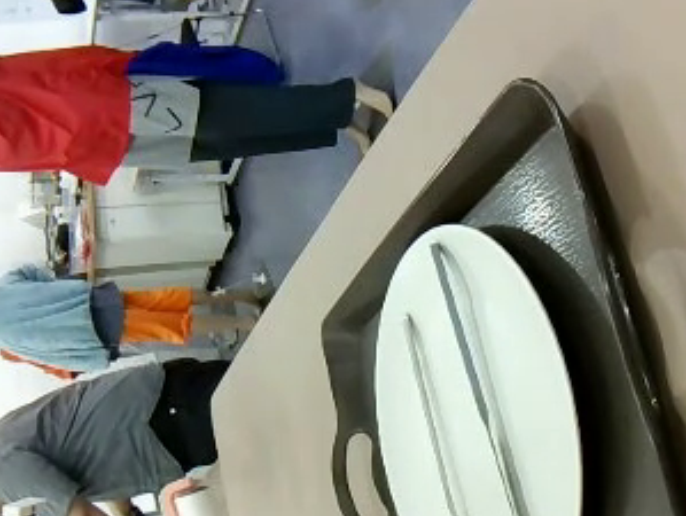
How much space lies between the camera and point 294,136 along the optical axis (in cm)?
247.6

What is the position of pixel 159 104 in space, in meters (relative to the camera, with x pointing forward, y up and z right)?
(2.257, 0.430, -0.514)

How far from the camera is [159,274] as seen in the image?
15.048 ft

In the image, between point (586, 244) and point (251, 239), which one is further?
point (251, 239)

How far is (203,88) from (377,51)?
0.640 meters

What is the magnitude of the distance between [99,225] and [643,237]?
13.668 ft

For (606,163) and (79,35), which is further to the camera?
(79,35)

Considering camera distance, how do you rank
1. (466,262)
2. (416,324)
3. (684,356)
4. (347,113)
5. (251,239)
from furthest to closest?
(251,239) → (347,113) → (416,324) → (466,262) → (684,356)

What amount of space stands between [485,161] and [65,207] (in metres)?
4.271

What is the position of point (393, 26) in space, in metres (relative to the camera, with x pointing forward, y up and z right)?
(2.534, 0.725, 0.141)

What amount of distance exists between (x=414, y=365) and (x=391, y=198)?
0.144 metres

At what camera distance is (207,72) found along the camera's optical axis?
2.426 metres

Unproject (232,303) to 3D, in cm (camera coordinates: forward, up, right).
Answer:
(428.9, -22.8, -57.3)

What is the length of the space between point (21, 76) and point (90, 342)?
5.994ft

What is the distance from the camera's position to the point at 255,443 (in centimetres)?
109.6

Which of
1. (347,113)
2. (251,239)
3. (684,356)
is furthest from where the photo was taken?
(251,239)

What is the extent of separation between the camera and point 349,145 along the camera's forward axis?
2956 millimetres

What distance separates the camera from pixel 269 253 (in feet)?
13.264

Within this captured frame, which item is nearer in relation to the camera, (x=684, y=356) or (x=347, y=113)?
(x=684, y=356)

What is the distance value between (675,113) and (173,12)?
396.5 cm

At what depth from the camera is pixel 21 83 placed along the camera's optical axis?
2138 mm

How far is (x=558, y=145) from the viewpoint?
42.2cm

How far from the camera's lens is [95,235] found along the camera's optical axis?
426.9 centimetres
